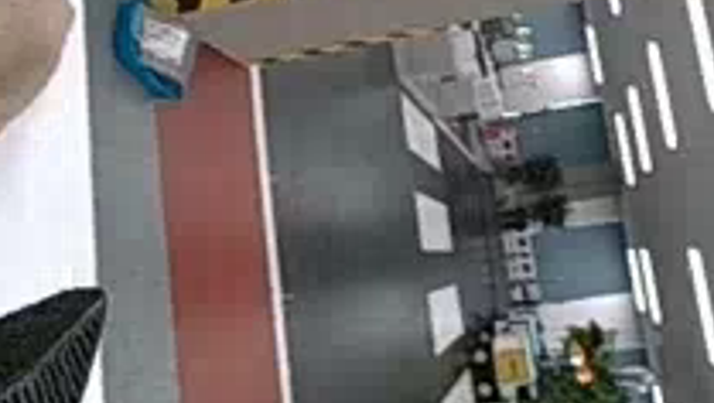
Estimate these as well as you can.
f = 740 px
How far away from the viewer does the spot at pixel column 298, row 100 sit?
about 387 cm
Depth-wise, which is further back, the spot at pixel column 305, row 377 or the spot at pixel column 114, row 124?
the spot at pixel column 305, row 377
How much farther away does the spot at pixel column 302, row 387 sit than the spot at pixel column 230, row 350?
about 65 cm
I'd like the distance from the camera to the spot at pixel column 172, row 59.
about 227 cm
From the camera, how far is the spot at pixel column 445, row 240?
about 847 cm
